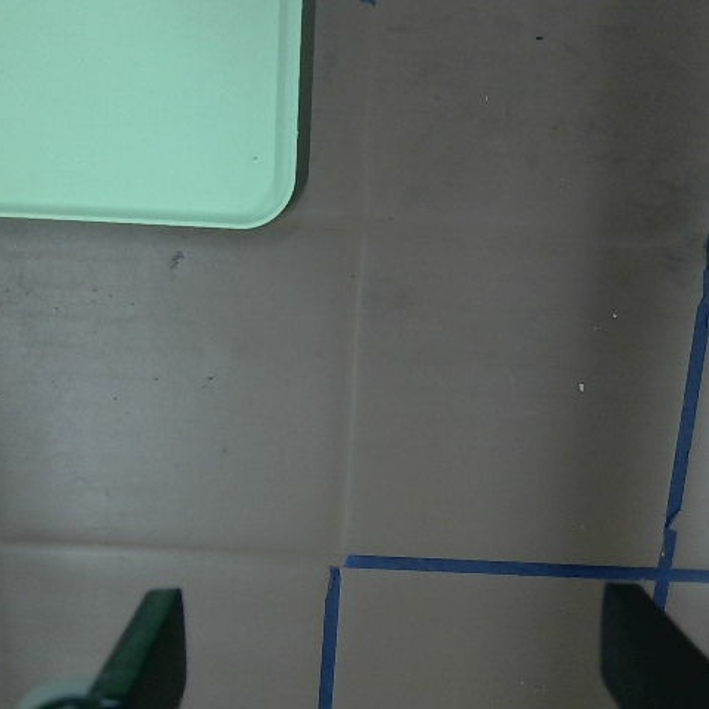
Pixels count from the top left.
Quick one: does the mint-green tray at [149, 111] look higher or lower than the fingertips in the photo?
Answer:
higher
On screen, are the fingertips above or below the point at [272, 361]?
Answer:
below
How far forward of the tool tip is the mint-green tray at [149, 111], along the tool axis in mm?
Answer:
289
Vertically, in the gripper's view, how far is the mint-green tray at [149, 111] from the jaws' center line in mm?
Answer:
182 up
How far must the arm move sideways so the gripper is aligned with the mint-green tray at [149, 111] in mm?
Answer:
133 left
